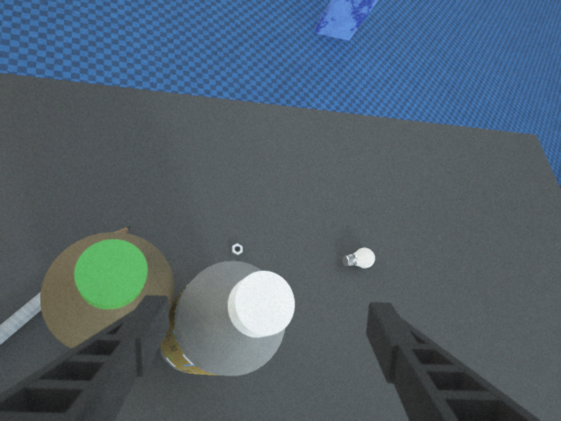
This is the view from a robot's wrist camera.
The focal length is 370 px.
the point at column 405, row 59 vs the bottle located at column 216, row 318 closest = bottle located at column 216, row 318
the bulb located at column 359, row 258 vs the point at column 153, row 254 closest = point at column 153, row 254
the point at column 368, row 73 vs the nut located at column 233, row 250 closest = nut located at column 233, row 250
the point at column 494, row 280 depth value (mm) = 485
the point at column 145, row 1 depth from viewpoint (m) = 1.51
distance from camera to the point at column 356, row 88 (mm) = 1822
